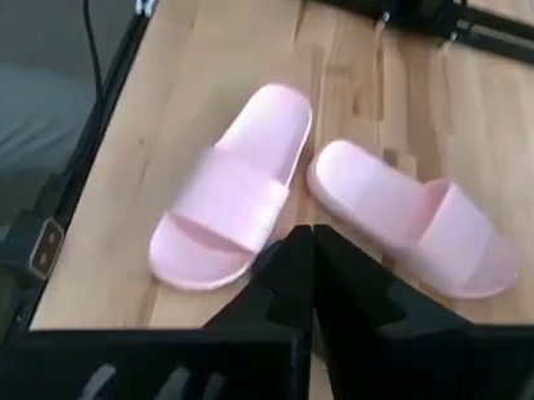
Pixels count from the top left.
**Question:** Before I pick it up, is the textured pink strap at pixel (231,200) wider than 13 cm?
**Answer:** Nope

**Question:** I need the width of the pink slide at pixel (213,229).
**Answer:** About 8.7 cm

**Question:** Distance of the textured pink strap at pixel (231,200) from the lens?
**Answer:** About 37.3 cm

